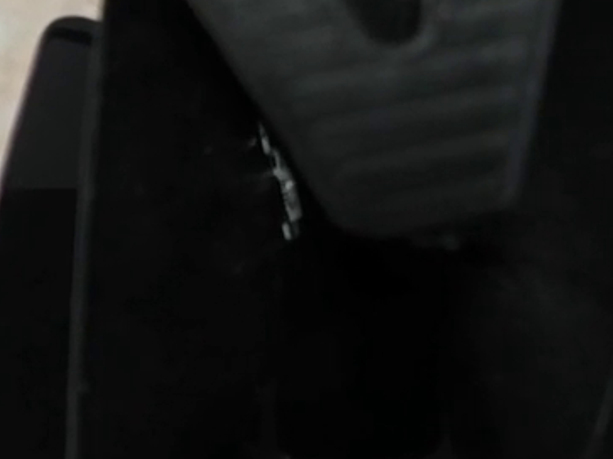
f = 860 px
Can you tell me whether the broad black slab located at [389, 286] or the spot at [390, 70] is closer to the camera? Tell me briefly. It's the spot at [390, 70].
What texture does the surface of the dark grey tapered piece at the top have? Raised parallel ridges
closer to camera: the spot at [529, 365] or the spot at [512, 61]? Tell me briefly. That's the spot at [512, 61].
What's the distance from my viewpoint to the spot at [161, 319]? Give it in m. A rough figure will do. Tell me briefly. The depth is 0.10 metres.
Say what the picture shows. A dark grey ribbed gripper tip hangs over a large black surface with a few pale, shiny marks on it, with another dark, round-cornered object at the left edge.
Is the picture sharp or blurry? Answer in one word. Blurry
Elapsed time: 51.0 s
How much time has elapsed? The elapsed time is 51.0 seconds.
